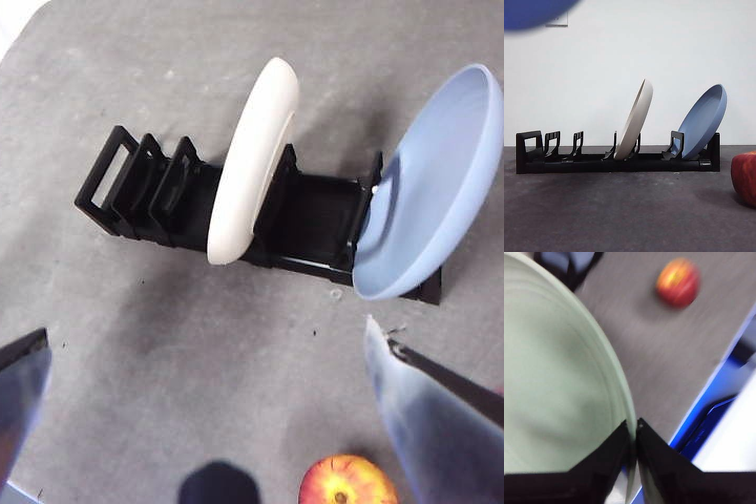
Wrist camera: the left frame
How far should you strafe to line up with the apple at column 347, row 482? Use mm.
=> right 98 mm
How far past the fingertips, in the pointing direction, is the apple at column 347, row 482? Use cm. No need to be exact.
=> 14 cm
